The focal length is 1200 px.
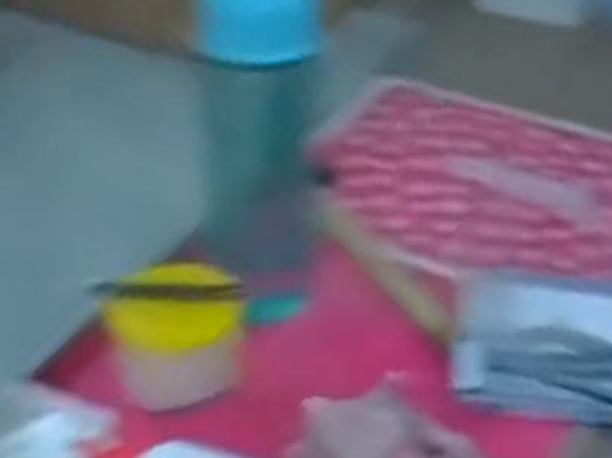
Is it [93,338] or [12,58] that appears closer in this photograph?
[93,338]

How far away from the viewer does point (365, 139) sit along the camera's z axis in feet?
3.511

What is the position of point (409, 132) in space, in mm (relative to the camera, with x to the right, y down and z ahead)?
(93, -87, 1076)

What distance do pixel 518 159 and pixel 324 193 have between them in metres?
0.198

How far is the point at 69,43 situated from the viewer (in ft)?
3.634

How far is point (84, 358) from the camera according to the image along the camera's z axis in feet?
2.380

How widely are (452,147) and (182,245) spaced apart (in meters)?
0.307

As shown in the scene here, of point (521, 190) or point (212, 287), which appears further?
point (521, 190)

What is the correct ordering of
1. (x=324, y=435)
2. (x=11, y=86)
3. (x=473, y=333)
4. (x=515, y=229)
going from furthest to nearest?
(x=11, y=86) > (x=515, y=229) > (x=473, y=333) > (x=324, y=435)

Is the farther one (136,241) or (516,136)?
(516,136)

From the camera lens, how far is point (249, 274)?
0.843 m

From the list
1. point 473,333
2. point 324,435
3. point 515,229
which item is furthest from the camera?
point 515,229

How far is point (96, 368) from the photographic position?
0.725 meters

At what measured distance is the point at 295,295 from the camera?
2.773 ft

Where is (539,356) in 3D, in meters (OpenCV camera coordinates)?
(0.153, 0.083, 0.776)

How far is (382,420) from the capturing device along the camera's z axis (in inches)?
27.40

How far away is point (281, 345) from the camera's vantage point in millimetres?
807

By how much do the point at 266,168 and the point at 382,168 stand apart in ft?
0.654

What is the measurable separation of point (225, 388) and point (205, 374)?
19 millimetres

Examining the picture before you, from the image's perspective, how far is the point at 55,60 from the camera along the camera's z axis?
108.6 cm

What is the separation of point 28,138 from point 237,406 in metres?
0.337

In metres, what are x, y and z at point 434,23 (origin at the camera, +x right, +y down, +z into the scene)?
(0.147, -0.235, 1.385)
